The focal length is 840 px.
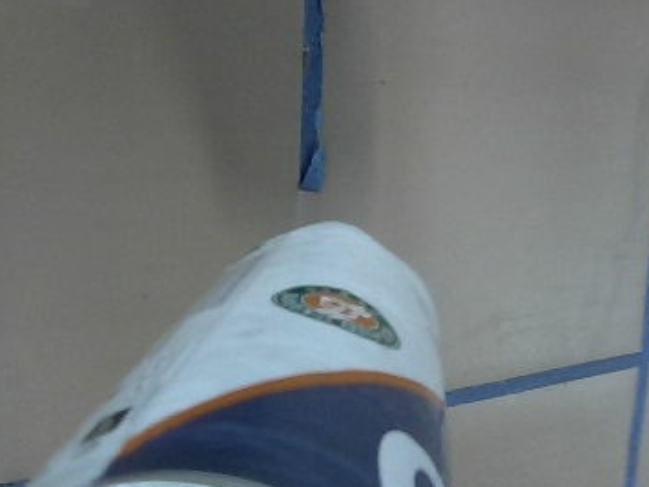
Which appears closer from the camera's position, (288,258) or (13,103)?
(288,258)

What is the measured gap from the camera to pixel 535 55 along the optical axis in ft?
1.434

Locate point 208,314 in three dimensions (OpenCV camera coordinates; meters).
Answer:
(-0.027, 0.017, 0.199)

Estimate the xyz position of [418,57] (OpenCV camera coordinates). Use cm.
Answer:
(4.5, -9.0, 40.5)

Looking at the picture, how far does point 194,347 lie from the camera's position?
0.176 meters

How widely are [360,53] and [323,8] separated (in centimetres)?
2.7

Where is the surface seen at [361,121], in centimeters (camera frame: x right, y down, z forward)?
(1.8, -5.8, 39.9)

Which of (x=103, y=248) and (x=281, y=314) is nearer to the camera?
(x=281, y=314)

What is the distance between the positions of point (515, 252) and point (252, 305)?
0.291m

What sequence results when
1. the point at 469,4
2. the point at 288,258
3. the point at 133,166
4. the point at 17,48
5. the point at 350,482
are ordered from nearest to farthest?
the point at 350,482
the point at 288,258
the point at 17,48
the point at 133,166
the point at 469,4

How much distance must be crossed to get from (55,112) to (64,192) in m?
0.032

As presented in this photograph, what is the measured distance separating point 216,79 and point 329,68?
5.4 centimetres

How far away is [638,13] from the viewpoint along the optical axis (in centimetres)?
46.5

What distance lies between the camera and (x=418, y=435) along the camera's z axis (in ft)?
0.531

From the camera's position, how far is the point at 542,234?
1.537 feet

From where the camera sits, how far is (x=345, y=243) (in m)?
0.245

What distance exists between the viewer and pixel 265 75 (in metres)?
0.371

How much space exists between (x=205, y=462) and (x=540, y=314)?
37.8 cm

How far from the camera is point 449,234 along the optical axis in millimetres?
438

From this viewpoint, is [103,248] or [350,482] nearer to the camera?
[350,482]

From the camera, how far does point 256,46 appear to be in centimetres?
36.6

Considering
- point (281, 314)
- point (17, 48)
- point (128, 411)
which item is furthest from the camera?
point (17, 48)

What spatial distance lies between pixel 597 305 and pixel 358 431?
38.9 cm
